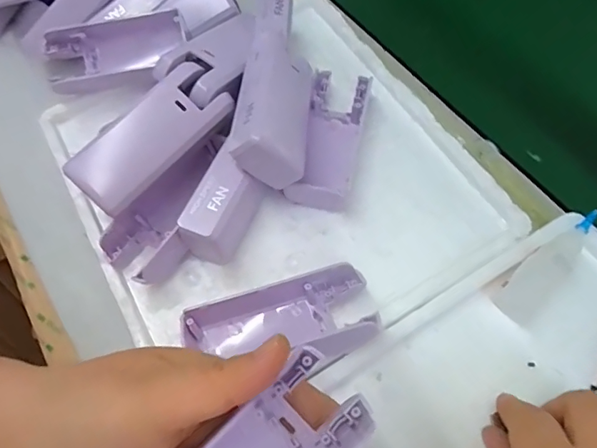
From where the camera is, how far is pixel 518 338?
0.275 m

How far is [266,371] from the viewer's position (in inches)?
6.92

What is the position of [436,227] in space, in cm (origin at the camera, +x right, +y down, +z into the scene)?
(9.1, 0.2, 31.1)

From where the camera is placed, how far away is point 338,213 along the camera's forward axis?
0.320 m

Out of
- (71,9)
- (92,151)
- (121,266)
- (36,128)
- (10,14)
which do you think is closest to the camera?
(92,151)

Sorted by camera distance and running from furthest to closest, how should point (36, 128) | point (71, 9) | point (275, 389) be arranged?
1. point (36, 128)
2. point (71, 9)
3. point (275, 389)

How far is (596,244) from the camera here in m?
0.293

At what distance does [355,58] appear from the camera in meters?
0.376

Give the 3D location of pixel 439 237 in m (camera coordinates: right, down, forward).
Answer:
(0.092, 0.009, 0.307)

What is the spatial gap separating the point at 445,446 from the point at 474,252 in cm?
11.5

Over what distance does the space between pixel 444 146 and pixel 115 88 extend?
25.4 centimetres

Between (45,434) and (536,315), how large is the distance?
25.8 cm

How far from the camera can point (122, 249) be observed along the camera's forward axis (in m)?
0.308

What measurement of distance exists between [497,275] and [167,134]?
220 mm

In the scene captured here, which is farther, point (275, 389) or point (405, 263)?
point (405, 263)

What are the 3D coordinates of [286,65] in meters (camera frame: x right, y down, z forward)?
(-0.008, -0.106, 0.315)

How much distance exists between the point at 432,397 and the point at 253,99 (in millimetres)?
206

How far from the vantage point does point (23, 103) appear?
1.603 ft

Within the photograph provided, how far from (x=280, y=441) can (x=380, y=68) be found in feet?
0.922

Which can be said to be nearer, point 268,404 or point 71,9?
point 268,404

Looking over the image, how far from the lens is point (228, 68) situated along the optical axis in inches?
12.24

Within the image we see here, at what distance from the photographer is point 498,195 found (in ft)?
1.026

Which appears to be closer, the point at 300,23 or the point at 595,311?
the point at 595,311
